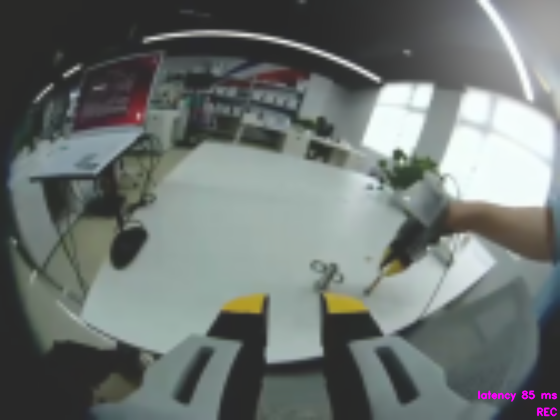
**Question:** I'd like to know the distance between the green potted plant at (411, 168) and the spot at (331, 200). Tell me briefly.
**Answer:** They're about 56.6cm apart.

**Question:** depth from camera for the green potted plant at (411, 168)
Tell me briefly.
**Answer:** The depth is 87.6cm.

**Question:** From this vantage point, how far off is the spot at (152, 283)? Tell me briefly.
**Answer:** I'd say 23.8cm.

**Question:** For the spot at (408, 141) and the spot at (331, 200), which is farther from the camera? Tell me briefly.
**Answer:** The spot at (408, 141) sits farther back.

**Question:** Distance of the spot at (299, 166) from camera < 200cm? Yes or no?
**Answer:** Yes.

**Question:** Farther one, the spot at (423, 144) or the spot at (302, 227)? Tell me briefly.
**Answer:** It would be the spot at (423, 144).

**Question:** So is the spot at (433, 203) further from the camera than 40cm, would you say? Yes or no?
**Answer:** No.

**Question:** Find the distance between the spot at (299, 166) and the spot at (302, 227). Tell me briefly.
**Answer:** About 64.0cm.

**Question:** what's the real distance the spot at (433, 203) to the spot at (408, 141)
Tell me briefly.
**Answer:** I'd say 350.0cm.

